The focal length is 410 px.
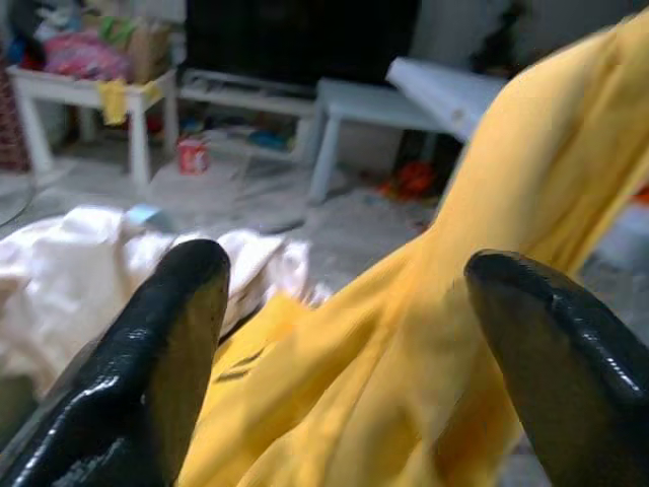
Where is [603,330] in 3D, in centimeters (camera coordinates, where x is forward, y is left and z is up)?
(6.6, -4.4, -1.4)

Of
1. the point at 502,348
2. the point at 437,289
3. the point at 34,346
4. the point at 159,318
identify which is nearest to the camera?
the point at 159,318

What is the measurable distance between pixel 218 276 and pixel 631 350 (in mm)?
78

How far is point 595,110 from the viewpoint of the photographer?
11.9 centimetres

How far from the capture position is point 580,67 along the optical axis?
119 mm

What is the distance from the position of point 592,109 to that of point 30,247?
320mm

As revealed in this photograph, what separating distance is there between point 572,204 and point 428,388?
71mm

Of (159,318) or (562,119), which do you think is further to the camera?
(562,119)

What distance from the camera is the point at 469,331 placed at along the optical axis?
0.100 m

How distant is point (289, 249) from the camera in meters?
0.408

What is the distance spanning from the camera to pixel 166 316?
66 millimetres

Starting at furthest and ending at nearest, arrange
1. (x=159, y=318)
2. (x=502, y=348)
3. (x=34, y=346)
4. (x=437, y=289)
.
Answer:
(x=34, y=346) → (x=437, y=289) → (x=502, y=348) → (x=159, y=318)

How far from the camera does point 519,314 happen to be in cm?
8.1

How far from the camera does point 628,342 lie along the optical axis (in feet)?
0.209

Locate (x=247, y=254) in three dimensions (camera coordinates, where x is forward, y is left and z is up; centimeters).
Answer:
(38.6, 7.6, -0.9)

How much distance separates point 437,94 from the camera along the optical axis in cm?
81.1

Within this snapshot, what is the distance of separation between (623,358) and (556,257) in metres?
0.066

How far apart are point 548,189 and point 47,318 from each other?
309mm

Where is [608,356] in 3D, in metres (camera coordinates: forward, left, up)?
(0.061, -0.042, -0.017)

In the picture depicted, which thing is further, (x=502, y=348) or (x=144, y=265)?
(x=144, y=265)

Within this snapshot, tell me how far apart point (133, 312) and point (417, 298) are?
0.073 metres

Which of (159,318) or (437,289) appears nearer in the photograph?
(159,318)

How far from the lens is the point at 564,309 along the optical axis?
7.0 cm
